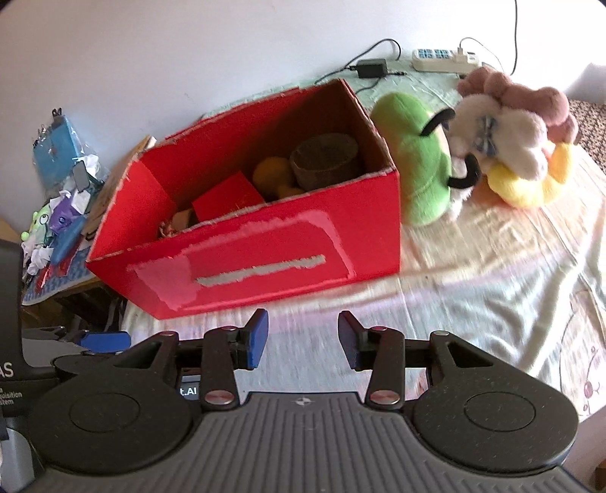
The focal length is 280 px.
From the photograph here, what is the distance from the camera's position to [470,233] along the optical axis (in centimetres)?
25.9

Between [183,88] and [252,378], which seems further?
[183,88]

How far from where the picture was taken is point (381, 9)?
46.2cm

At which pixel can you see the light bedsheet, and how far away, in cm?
(473, 273), 23.4 cm

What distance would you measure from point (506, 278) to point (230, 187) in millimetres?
325

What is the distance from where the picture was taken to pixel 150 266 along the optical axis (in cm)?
21.1

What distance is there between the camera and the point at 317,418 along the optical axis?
4.8 centimetres

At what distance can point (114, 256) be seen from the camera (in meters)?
0.20

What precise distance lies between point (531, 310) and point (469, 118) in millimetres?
193

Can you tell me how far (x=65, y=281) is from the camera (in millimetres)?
448

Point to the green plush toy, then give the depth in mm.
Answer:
(414,151), 204 mm

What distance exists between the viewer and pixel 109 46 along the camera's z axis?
447 mm

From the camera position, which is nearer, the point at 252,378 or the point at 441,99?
the point at 252,378

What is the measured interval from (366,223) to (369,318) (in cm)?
9.2

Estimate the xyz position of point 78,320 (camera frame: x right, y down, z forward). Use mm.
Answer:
(-1008, 335, 923)

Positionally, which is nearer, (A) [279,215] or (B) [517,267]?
(A) [279,215]

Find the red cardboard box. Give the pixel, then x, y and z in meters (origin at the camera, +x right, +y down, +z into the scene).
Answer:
(261, 242), at (-0.031, -0.002, 0.202)

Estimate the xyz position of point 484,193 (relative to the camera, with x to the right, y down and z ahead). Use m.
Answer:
(0.211, -0.061, 0.281)

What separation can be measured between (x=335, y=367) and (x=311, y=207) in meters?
0.14

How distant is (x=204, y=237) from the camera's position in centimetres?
19.1
